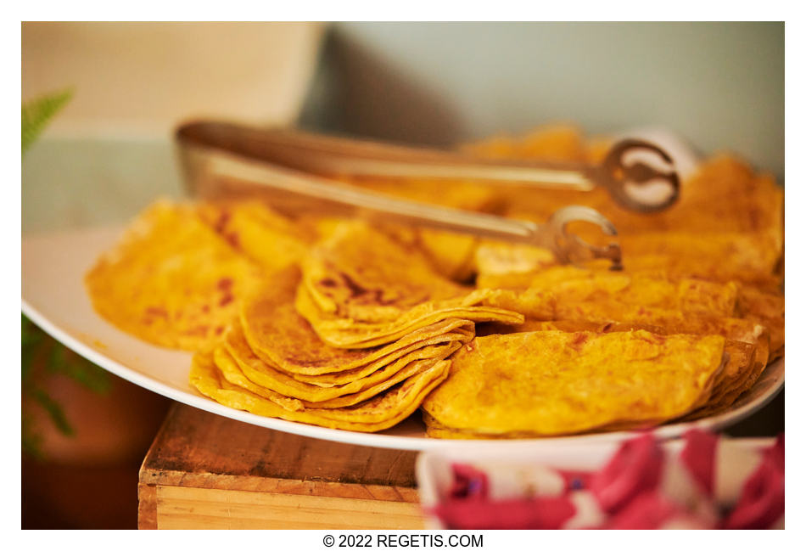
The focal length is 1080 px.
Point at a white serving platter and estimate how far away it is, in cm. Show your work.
Position in the image: (170, 365)
Opposite edges: (22, 304), (745, 416)
Span in the image = √((745 − 22)² + (416 − 304)²) = 732 px
Real span ≈ 37.1 cm
Distance from the camera = focal length × real span ÷ span in the image = 1080 × 37.1 ÷ 732 = 54.7 cm
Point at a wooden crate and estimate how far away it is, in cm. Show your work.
Position in the image: (271, 480)
Opposite edges: (141, 467), (416, 492)
Span in the image = √((416 − 141)² + (492 − 467)²) = 276 px
Real span ≈ 12.7 cm
Distance from the camera = focal length × real span ÷ span in the image = 1080 × 12.7 ÷ 276 = 49.7 cm
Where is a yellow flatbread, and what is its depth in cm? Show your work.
Position in the image: (575, 382)
Opposite edges: (428, 397), (723, 364)
Span in the image = √((723 − 428)² + (397 − 364)²) = 297 px
Real span ≈ 12.4 cm
Distance from the camera = focal length × real span ÷ span in the image = 1080 × 12.4 ÷ 297 = 45.1 cm
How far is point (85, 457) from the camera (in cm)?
71.9
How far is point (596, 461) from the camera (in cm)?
41.9
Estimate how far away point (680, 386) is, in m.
0.436
